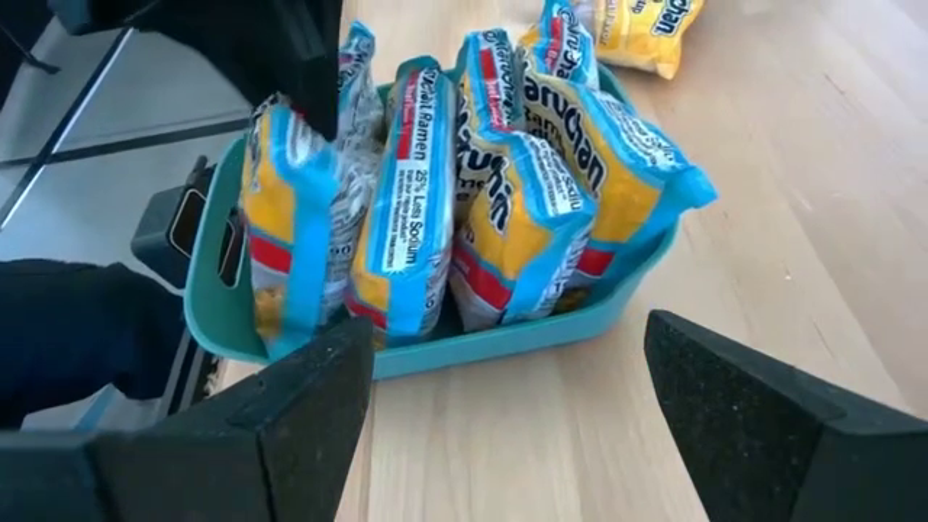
<question>How far am I from the tray at (218, 303), measured at the fingertips?</question>
<answer>about 15.4 centimeters</answer>
<question>Which way should the end effector shift to line up with the Maruchan beef packet at (403, 245), left or right?</question>
<answer>left</answer>
<question>How far in front of the end effector tip, along its axis, is the Maruchan beef packet at (403, 245)?</question>
<answer>about 6.4 centimeters</answer>
